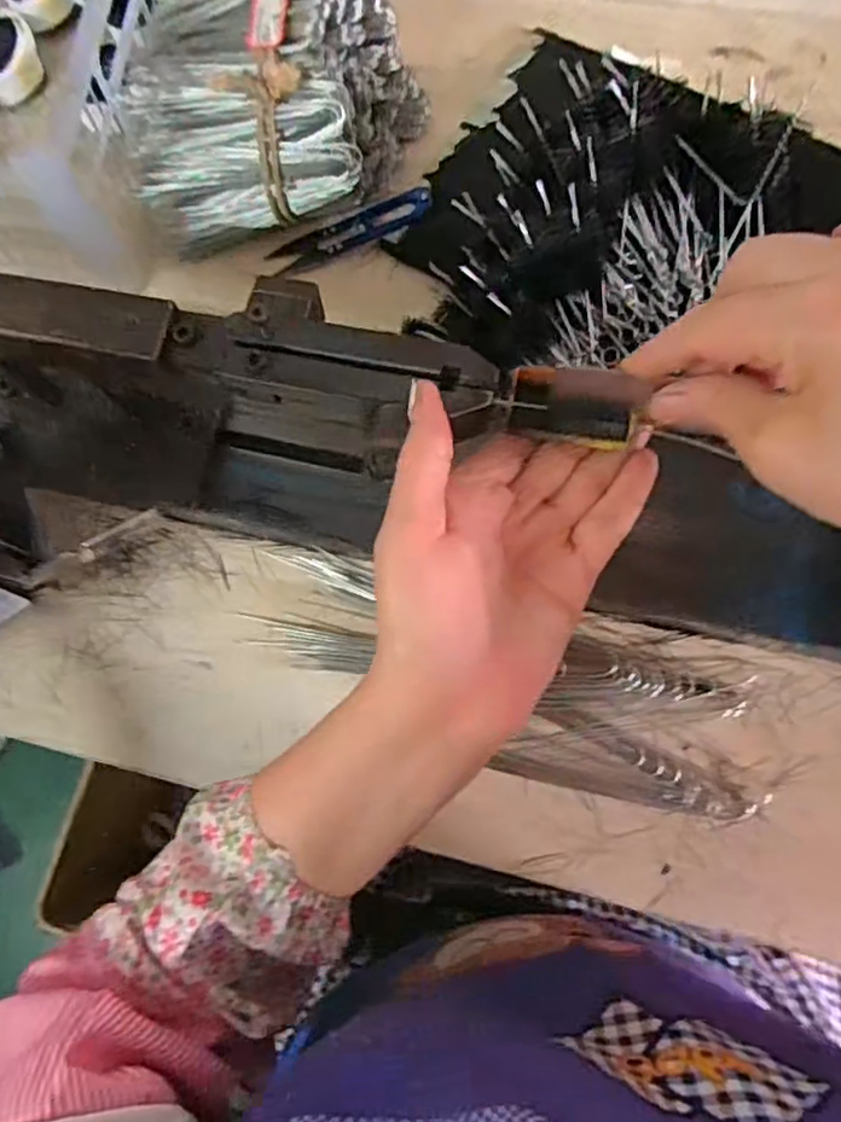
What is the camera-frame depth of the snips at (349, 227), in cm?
48.0
